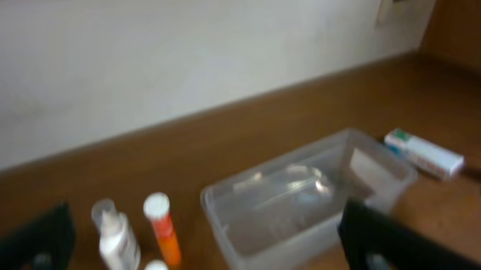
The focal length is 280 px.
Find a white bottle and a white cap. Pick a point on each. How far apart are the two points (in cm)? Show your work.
White bottle: at (119, 248), depth ≈ 37.0 cm
White cap: at (156, 202), depth ≈ 37.2 cm
Offset across the image ≈ 8.0 cm
Depth offset = 37.2 - 37.0 = 0.2 cm
Distance = √(offset across the image² + depth offset²) = √(8.0² + 0.2²) = 8.0 cm
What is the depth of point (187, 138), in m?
0.70
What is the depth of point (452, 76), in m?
0.84
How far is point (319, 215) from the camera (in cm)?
48.6
